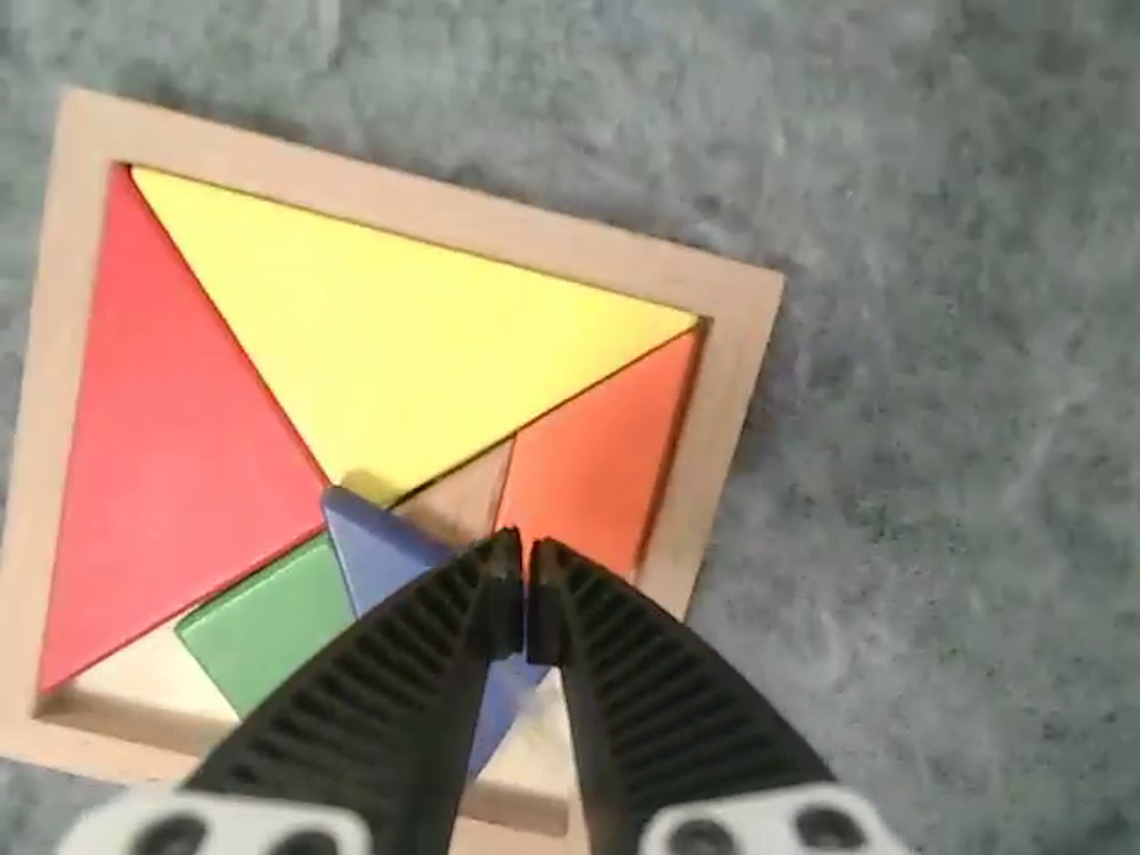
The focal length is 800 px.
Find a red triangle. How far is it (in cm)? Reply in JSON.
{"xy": [196, 481], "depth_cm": 14.1}
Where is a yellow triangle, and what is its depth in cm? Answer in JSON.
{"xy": [405, 351], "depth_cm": 13.8}
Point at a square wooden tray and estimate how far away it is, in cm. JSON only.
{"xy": [109, 740], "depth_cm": 15.2}
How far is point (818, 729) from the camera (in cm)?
15.9
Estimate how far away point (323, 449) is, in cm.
14.1
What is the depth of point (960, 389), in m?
0.147
